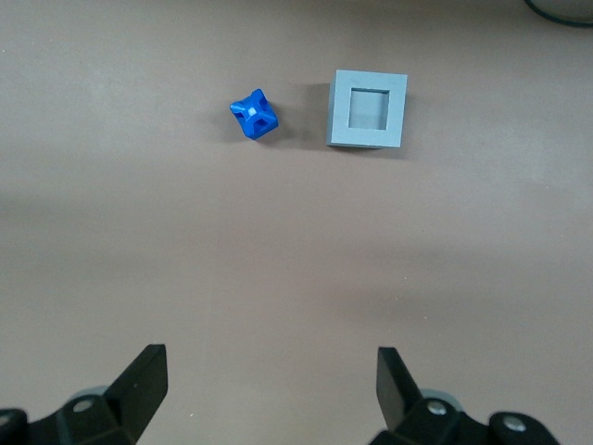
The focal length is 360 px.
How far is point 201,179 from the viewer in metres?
0.538

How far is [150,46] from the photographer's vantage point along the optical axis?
19.80 inches

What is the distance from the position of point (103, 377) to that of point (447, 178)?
645 mm

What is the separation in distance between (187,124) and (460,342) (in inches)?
22.13

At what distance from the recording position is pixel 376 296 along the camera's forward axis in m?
0.579

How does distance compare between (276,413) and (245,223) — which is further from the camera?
(276,413)

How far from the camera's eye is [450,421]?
0.091 meters

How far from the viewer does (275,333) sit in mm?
583

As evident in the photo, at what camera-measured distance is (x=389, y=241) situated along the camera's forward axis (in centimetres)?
56.6

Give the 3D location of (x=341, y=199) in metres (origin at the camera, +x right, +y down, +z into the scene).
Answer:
(0.063, -0.036, 0.553)

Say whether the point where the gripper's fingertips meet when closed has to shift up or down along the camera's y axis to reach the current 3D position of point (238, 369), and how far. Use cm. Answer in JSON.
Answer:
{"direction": "down", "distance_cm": 19.0}

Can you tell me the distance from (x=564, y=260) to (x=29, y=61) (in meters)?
0.872

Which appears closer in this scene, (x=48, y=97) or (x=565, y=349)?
(x=48, y=97)

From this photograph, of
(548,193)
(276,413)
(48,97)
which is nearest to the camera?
(48,97)

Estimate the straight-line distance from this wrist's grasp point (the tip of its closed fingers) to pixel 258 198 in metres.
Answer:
0.406

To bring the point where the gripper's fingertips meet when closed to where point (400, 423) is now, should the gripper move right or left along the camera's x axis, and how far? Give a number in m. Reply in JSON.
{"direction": "right", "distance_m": 0.037}

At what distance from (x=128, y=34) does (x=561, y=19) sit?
24.56 inches

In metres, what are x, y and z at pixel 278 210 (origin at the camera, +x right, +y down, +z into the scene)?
(-0.034, -0.019, 0.551)

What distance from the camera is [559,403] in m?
0.624

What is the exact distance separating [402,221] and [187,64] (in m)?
0.396

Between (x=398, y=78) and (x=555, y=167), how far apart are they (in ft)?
1.023

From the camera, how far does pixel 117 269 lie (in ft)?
1.821

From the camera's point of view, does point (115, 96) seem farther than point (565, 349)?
No

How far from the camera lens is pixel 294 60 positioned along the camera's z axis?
515mm

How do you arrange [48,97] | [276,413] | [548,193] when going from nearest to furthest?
[48,97]
[548,193]
[276,413]

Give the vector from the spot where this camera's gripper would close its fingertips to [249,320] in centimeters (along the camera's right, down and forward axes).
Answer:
(-7.3, 10.4, 42.2)

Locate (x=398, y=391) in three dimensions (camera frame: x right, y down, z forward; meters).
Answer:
(0.030, 0.051, 0.107)
